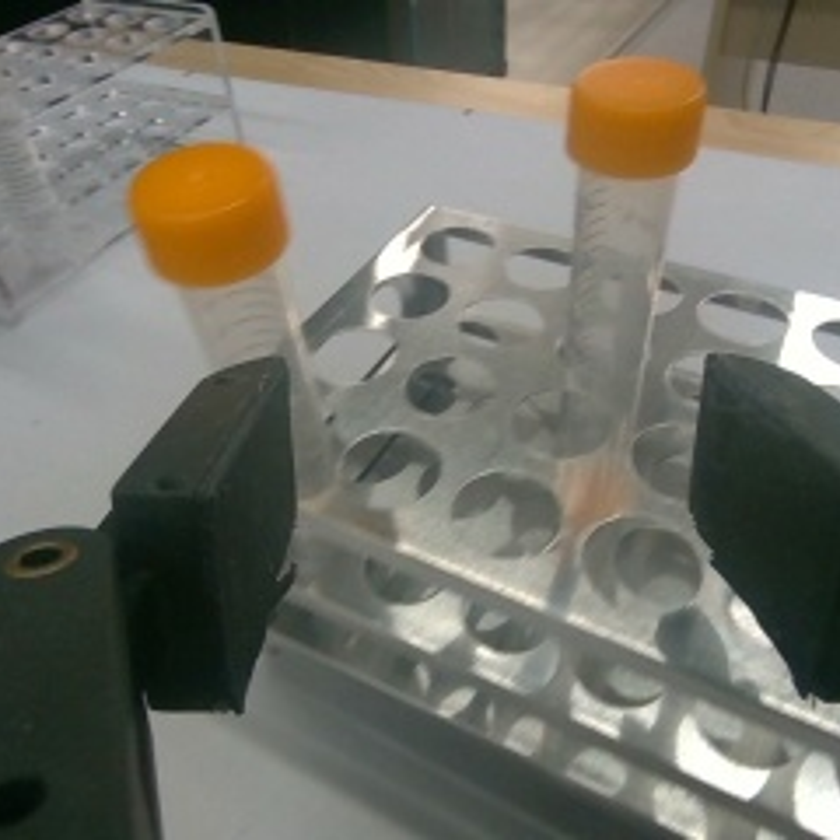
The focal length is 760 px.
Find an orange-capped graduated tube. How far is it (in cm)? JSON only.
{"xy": [638, 96], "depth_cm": 11.3}
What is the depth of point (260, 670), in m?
0.189
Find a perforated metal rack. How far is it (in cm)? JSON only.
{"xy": [561, 631], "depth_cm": 11.5}
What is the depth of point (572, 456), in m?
0.137
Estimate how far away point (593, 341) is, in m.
0.146
